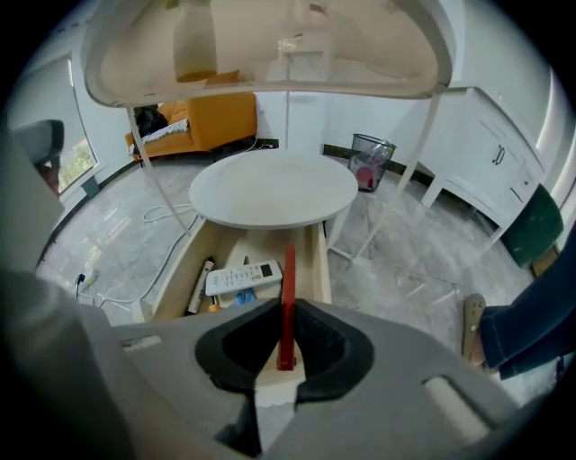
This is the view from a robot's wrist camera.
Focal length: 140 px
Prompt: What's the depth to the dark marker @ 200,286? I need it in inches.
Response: 8.3 inches

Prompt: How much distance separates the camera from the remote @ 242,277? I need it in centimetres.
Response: 22.1 centimetres

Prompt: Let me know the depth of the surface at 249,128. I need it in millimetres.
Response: 1041 millimetres

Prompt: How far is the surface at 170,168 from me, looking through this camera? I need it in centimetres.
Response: 97.6 centimetres

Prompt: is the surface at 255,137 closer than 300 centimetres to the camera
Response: Yes

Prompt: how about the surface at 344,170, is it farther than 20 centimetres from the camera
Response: Yes

